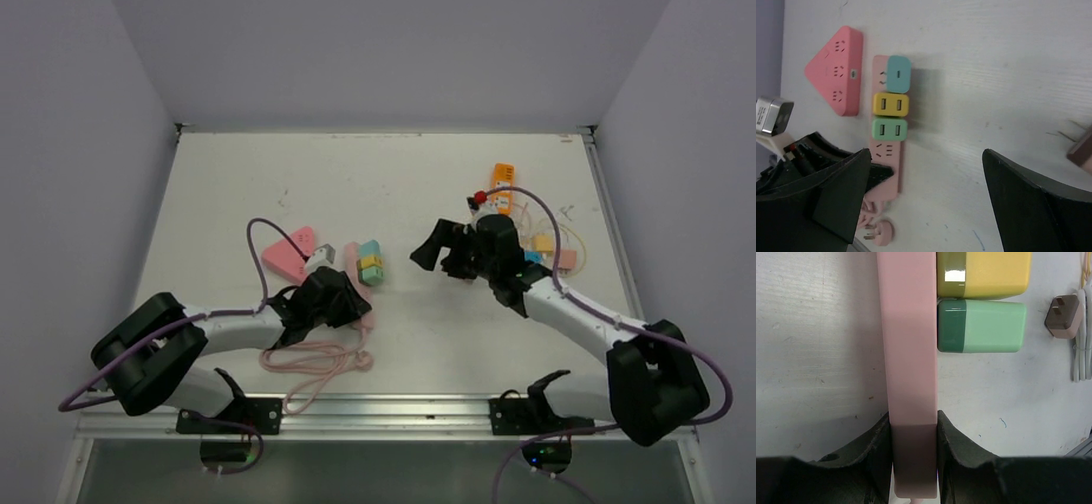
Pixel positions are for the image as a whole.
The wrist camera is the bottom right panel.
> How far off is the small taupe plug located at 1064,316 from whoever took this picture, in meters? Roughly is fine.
Roughly 0.25 m.
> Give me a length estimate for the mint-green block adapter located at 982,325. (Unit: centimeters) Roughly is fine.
It measures roughly 4 cm.
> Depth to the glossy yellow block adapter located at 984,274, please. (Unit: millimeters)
95 mm or so.
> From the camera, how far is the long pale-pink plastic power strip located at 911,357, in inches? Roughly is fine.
Roughly 4 in from the viewpoint.
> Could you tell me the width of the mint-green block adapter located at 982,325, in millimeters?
Close to 26 mm.
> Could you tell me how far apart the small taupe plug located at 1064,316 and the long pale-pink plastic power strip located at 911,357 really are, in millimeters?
approx 242 mm
